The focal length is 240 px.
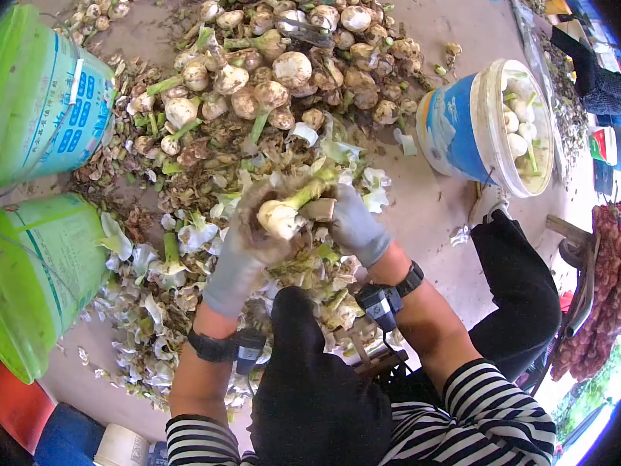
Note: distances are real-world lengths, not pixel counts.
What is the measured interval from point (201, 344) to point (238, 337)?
4.8 cm

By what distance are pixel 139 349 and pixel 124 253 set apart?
0.802 feet

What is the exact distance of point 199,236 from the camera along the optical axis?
0.405 metres

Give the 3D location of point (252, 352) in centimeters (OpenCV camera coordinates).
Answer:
(-7.4, 15.7, 27.7)

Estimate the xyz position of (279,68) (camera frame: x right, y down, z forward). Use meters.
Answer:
(-0.047, -0.260, 0.310)

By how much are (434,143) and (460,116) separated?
0.109 meters

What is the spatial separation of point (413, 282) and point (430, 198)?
1.088ft

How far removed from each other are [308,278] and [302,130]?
10.37 inches

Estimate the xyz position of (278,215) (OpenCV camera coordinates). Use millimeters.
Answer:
(-36, -19, 265)

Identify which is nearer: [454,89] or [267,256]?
[267,256]

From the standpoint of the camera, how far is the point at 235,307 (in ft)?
0.899

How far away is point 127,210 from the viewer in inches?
15.69

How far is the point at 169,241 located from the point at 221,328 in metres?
0.251

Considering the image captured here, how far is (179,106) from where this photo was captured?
0.309m

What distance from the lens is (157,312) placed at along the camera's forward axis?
0.416 m

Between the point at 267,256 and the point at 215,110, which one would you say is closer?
the point at 267,256

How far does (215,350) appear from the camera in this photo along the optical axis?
25.7cm

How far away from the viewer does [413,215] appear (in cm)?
53.4

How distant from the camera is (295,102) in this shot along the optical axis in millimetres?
405

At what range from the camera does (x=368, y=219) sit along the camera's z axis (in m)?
0.279
